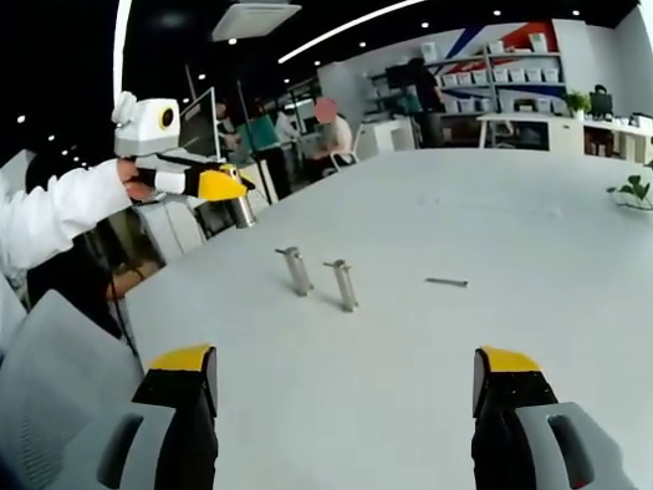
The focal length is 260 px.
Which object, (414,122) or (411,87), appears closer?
(411,87)

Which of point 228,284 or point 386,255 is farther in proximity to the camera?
point 228,284

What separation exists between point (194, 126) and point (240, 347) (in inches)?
32.57

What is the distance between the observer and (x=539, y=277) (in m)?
0.241

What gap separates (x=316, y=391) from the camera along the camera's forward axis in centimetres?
21.1

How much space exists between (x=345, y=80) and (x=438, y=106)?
245.7 cm

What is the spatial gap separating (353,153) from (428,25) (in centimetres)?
386.8

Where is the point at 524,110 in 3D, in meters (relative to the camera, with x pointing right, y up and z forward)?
(3.695, 2.486, 3.399)

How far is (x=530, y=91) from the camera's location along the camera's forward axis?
3121mm

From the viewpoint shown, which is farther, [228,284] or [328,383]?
[228,284]

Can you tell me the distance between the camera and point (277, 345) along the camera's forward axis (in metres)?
0.275

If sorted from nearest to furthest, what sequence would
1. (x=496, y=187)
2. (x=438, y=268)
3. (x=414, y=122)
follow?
1. (x=438, y=268)
2. (x=496, y=187)
3. (x=414, y=122)

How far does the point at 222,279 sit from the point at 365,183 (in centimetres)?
50.5

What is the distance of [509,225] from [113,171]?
570 mm

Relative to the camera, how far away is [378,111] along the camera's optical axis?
506.6 cm

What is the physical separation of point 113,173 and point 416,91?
4180mm

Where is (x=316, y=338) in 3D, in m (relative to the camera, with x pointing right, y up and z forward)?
(-0.011, -0.101, 0.272)

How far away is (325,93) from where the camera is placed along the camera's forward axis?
507.4 cm

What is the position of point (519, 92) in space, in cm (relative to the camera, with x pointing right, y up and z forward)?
(359.6, 280.9, 330.4)

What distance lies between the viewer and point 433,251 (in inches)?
14.15

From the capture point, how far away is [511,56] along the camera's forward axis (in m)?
3.018

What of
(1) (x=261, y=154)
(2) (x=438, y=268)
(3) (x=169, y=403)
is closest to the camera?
(3) (x=169, y=403)

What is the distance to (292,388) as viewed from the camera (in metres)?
0.218
